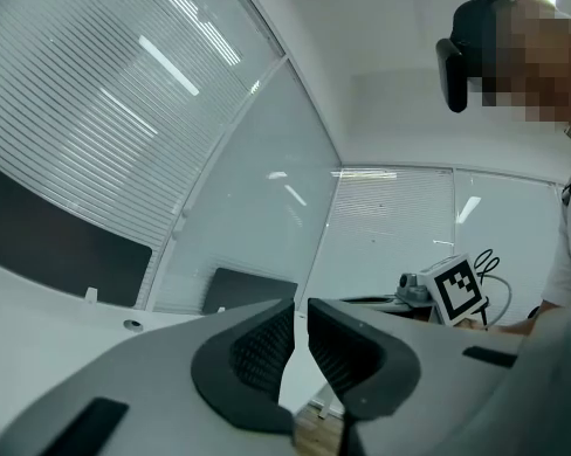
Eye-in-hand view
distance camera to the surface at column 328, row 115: 1.44m.
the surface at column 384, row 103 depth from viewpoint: 1.85m.
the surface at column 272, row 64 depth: 0.85m.
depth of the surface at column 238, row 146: 0.83m.
